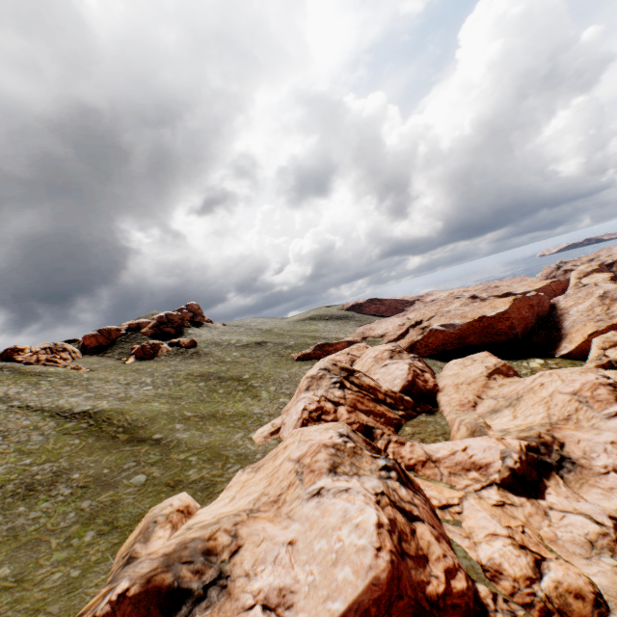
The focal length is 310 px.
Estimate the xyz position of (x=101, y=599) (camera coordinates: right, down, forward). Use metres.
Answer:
(-9.75, 13.70, 14.54)

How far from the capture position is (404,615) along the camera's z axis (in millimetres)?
12930

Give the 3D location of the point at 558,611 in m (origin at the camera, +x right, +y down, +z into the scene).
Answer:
(12.59, 15.26, 15.53)

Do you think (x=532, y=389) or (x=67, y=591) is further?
(x=532, y=389)

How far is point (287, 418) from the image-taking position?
117 feet

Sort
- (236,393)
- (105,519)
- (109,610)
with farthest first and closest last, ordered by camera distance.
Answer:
(236,393) > (105,519) > (109,610)

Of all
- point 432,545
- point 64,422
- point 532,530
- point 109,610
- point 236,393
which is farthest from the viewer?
point 236,393

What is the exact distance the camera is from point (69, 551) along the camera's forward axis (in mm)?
19766

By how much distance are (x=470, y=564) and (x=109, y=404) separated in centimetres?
4004

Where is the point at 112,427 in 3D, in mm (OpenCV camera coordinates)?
(-21383, 12977, 33625)

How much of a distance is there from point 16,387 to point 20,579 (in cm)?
3342

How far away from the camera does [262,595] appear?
47.5 ft

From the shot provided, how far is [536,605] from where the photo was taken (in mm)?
15875

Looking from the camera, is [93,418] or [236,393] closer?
[93,418]

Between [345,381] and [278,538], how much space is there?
67.9ft

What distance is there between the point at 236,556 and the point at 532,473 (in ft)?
75.1

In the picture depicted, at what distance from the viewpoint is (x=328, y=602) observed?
13.4 metres

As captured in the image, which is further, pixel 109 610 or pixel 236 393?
pixel 236 393

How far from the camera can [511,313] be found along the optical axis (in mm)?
62969

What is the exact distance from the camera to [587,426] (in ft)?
89.9

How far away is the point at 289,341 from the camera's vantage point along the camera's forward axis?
7600 cm

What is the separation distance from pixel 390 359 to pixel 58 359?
56.2m

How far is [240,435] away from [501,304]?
6018 centimetres
